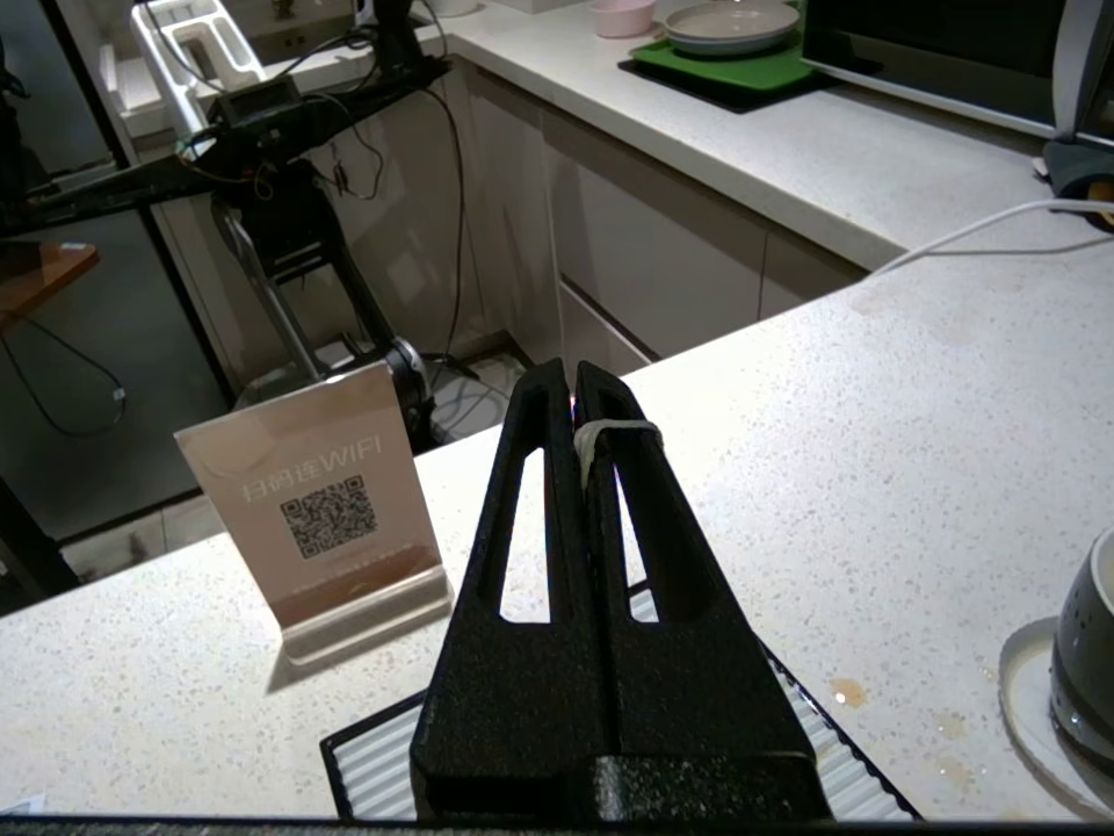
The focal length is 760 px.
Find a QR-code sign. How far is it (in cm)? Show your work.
Location: (332, 514)
Opposite edges: (291, 532), (369, 503)
Size in pixels = sqrt((369 - 291)^2 + (532 - 503)^2) = 83 px
Actual size: about 4.4 cm
Depth = focal length * actual size / size in pixels = 760 * 4.4 / 83 = 40.3 cm
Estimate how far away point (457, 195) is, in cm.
170.5
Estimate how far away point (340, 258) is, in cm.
132.5
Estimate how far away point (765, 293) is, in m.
0.917
